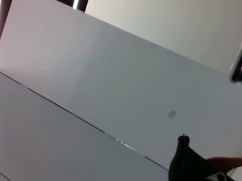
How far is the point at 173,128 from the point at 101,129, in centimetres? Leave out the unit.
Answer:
28.3
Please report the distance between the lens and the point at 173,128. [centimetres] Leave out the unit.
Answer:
83.3
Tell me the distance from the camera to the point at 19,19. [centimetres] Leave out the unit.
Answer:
99.9
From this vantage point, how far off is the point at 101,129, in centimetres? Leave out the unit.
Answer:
93.1
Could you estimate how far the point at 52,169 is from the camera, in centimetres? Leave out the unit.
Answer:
67.3
